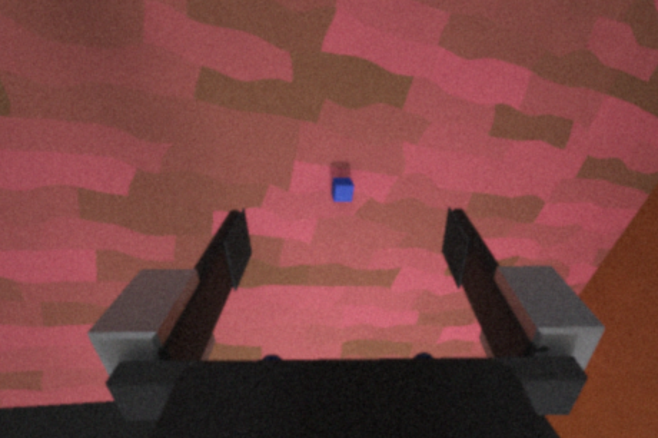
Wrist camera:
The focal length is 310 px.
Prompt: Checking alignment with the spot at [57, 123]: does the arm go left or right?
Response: Left

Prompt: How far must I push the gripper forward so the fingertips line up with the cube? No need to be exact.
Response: 196 mm

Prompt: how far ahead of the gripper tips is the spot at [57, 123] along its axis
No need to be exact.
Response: 163 mm

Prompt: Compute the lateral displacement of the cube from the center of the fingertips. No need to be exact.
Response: Left by 4 mm

